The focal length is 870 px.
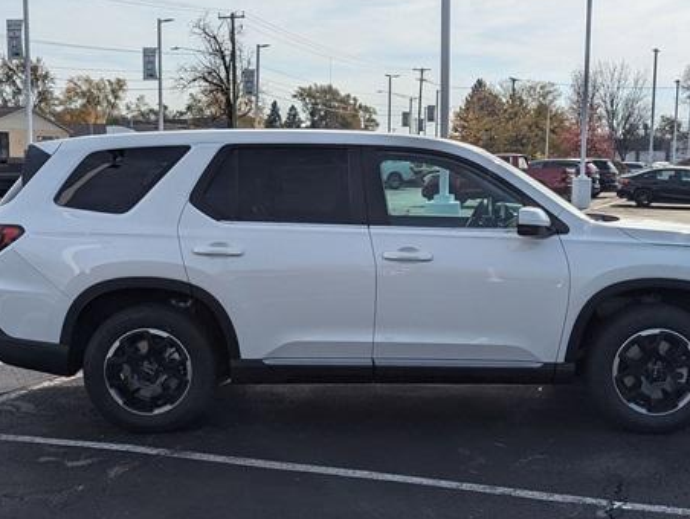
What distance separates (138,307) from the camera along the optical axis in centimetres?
538

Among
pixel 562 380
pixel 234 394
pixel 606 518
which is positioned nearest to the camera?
pixel 606 518

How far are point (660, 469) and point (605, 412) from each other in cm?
59

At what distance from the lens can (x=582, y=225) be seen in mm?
5245

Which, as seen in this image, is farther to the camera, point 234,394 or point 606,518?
point 234,394

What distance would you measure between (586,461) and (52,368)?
10.8 ft

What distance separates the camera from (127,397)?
17.7ft

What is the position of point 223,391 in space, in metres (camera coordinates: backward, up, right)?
(-6.53, -0.99, -0.91)

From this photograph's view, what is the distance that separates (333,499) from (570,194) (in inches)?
1147

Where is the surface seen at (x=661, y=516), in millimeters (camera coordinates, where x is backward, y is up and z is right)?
(-4166, -1265, 1558)

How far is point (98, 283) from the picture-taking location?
5295 mm

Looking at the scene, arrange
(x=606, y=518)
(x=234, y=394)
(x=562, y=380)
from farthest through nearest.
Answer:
(x=234, y=394) > (x=562, y=380) > (x=606, y=518)

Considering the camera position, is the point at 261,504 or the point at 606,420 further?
the point at 606,420

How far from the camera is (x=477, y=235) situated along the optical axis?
5160 mm

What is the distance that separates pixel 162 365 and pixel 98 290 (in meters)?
0.60

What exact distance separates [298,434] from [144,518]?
56.4 inches

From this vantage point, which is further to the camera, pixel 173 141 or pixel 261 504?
pixel 173 141

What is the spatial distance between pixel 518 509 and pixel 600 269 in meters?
1.61

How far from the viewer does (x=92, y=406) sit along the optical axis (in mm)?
6075

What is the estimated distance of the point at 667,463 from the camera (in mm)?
4885

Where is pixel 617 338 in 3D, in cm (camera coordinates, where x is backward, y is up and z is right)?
(-521, -48, 167)

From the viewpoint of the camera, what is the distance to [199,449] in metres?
5.22

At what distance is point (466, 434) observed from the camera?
17.8 ft
